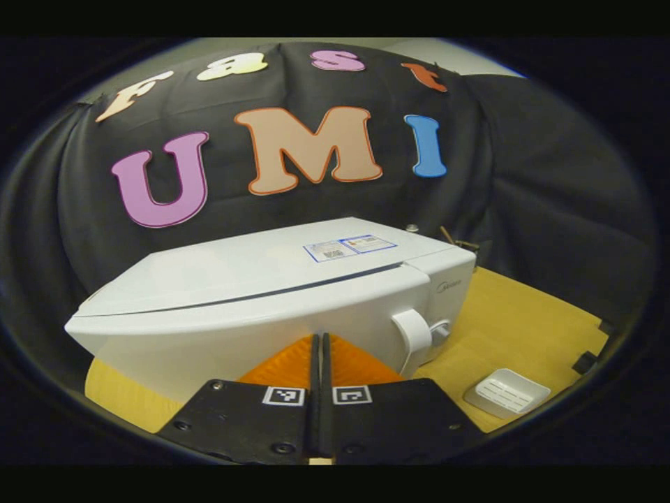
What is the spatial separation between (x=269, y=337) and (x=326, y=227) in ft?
0.713

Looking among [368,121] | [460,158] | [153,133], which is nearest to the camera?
[153,133]

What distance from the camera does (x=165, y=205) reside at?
41.5cm

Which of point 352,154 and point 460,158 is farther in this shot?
point 460,158

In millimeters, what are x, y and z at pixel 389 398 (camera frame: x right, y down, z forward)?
(22, 63, 66)

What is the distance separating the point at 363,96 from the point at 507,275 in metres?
0.832

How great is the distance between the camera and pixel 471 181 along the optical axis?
66.2cm

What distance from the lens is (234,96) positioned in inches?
14.61

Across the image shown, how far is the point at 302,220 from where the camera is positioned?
1.779 ft

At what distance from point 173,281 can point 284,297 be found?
0.120 meters

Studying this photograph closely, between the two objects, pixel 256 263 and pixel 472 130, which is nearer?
pixel 256 263

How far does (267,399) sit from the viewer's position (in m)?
0.063

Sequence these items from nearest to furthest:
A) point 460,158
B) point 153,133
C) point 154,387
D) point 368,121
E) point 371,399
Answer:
point 371,399
point 154,387
point 153,133
point 368,121
point 460,158

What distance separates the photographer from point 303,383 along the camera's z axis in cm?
8.4

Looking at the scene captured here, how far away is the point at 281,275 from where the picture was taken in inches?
6.76

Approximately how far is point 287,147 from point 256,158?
0.259 ft

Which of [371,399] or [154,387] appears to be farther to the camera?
[154,387]

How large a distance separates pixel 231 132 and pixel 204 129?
0.230 ft

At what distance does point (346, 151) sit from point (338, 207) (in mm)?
168

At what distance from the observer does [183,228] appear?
451 millimetres

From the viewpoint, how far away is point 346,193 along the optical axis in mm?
558

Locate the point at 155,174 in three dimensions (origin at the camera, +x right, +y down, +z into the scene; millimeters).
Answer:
(-424, -217, 377)

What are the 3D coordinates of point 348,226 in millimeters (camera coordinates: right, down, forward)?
(19, -39, 310)
